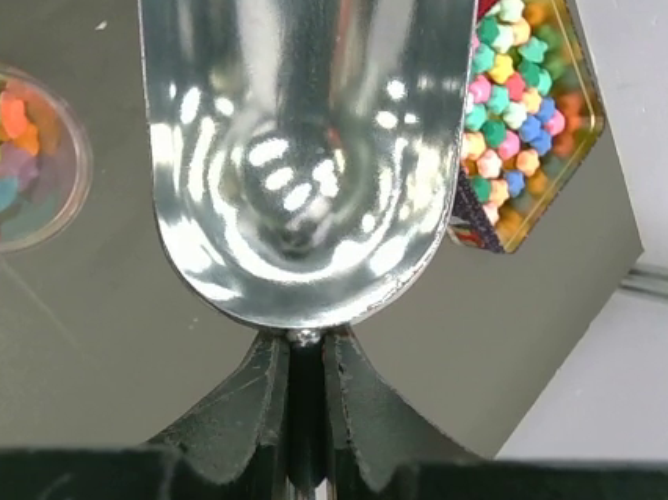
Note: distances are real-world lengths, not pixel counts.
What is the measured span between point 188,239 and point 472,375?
1.610 feet

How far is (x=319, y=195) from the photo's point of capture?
0.408 feet

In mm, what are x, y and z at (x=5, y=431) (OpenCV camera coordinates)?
(-180, 100, 333)

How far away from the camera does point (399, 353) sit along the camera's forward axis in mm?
508

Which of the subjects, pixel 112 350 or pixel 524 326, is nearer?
pixel 112 350

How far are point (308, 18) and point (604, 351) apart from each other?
0.684 metres

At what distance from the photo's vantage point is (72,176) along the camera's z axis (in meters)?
0.232

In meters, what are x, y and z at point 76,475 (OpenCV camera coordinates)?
(-0.014, 0.012, 0.033)

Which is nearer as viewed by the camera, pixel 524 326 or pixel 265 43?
pixel 265 43

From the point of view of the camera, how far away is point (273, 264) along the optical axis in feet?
0.406

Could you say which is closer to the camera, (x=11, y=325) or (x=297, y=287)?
(x=297, y=287)

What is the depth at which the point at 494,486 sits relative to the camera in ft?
0.107

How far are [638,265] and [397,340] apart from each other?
15.79 inches

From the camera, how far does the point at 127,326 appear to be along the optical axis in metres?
0.365

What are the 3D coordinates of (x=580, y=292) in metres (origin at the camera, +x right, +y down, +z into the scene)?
(0.266, 0.046, 0.663)

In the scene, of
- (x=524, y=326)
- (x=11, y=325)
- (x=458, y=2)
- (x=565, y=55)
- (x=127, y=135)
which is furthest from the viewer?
(x=524, y=326)

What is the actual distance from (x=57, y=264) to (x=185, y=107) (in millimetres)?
250

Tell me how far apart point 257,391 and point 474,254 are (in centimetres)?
46.8

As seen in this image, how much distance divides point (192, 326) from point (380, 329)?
16.1 centimetres

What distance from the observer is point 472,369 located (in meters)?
0.571

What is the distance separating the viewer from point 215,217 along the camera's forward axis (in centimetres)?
12.4

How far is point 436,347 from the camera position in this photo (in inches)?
21.08

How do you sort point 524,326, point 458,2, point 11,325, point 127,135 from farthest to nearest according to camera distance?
point 524,326
point 127,135
point 11,325
point 458,2
